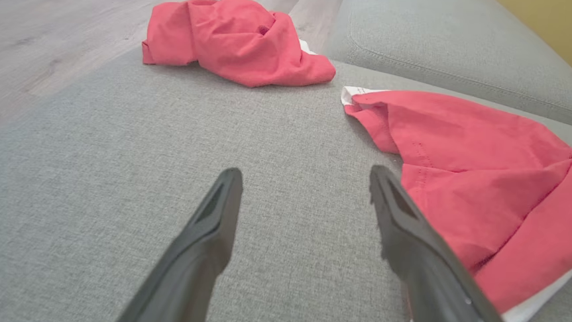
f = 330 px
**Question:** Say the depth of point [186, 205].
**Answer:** 206mm

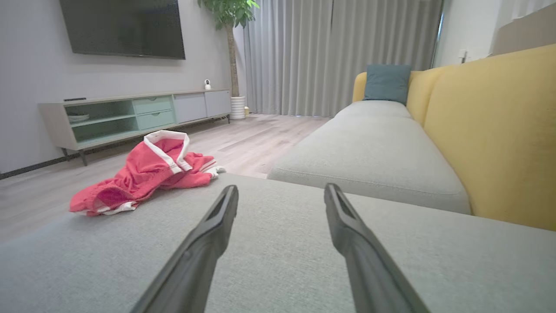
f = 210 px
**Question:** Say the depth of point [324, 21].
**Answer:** 3432mm

